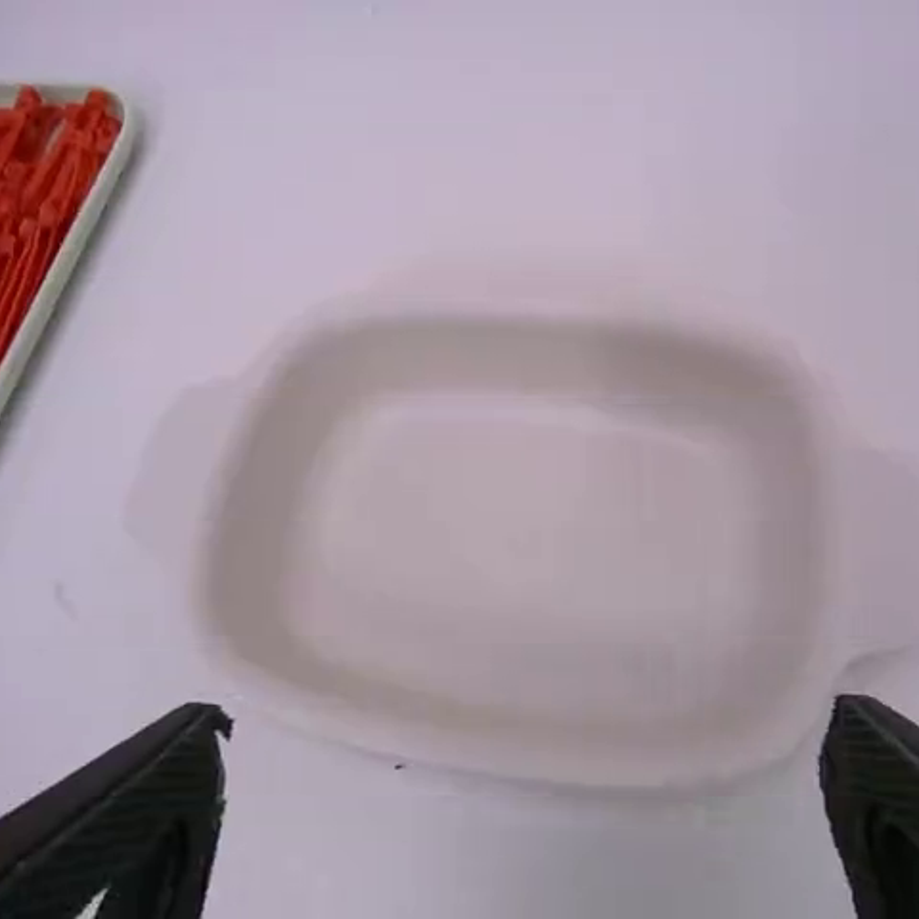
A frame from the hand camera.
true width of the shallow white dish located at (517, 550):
18.2 cm.
